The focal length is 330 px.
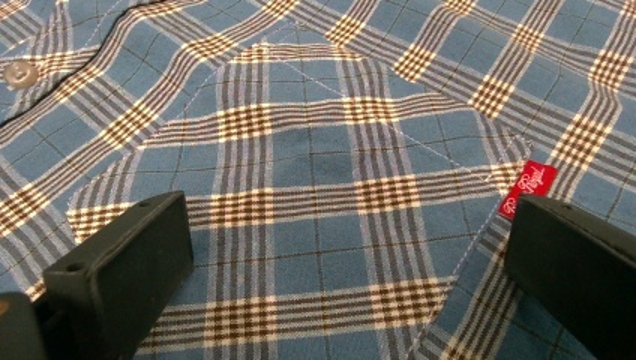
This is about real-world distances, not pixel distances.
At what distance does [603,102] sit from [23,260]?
0.641 ft

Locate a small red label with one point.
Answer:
(527, 186)

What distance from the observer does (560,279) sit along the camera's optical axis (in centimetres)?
6.9

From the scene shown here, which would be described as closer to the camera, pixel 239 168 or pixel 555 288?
pixel 555 288

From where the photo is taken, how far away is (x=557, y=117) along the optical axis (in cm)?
11.3

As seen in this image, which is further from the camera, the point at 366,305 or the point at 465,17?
the point at 465,17

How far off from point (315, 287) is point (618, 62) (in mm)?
146

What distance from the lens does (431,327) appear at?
0.086 m

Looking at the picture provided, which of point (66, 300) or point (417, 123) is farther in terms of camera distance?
point (417, 123)

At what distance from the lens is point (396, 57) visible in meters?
0.129

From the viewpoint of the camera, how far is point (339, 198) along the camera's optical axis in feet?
0.333

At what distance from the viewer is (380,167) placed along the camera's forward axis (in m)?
0.106

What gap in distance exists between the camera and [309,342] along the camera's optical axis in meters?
0.085

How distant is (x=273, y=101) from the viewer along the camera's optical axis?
0.115 m

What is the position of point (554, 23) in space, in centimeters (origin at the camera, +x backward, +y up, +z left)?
(-13.8, 6.7, -10.1)

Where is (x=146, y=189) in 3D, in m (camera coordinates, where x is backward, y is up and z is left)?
(-0.103, -0.003, 0.054)

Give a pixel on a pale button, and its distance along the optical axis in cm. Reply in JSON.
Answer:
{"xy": [18, 72], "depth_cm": 12.6}

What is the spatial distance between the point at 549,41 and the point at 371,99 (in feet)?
0.274

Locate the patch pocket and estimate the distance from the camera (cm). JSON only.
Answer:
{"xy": [315, 186], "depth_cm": 10.3}
